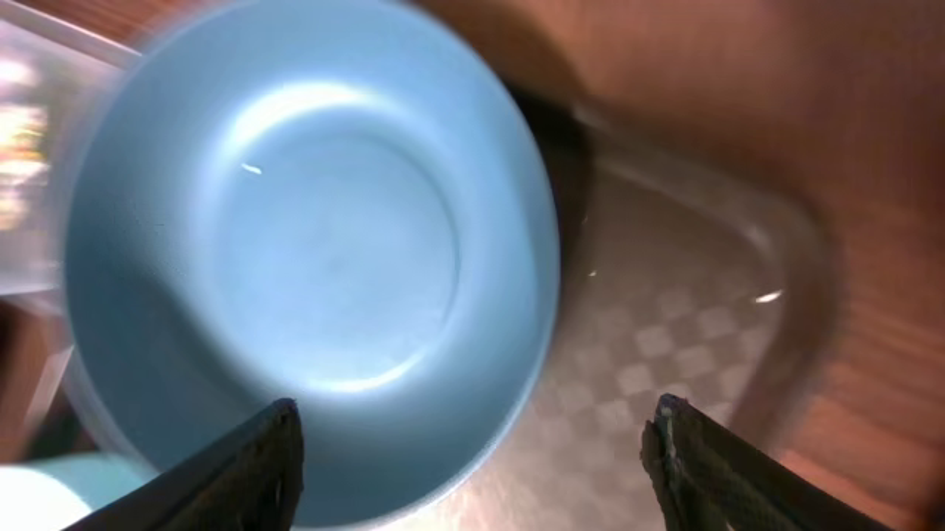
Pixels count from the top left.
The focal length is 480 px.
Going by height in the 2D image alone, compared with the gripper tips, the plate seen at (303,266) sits higher.
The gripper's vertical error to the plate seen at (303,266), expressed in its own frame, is 0.9 in down.
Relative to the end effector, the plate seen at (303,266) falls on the left.
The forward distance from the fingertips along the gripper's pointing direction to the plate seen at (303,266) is 5.1 in.
